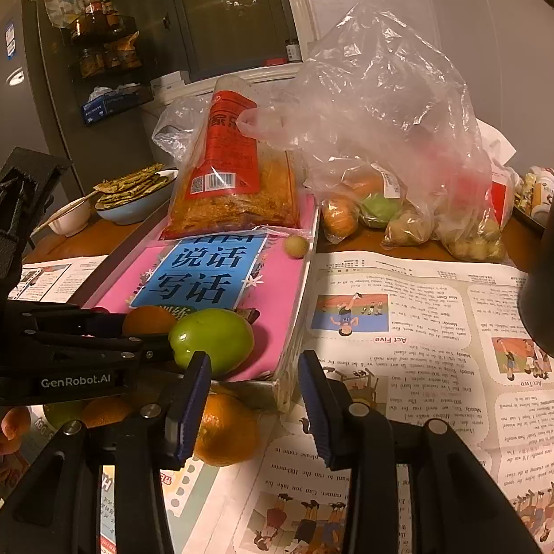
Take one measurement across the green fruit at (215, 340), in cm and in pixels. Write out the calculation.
Physical size ≈ 4.9 cm
Edge pixels: (174, 353), (251, 330)
Apparent size = √((251 - 174)² + (353 - 330)²) = 80 px
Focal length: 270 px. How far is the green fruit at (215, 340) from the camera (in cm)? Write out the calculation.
Depth = focal length × physical size / apparent size = 270 × 4.9 / 80 = 16.5 cm
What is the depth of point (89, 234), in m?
0.472
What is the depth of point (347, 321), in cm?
20.3
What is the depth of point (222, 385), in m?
0.138
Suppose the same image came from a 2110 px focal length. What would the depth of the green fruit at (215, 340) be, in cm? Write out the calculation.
Depth = focal length × physical size / apparent size = 2110 × 4.9 / 80 = 129.2 cm
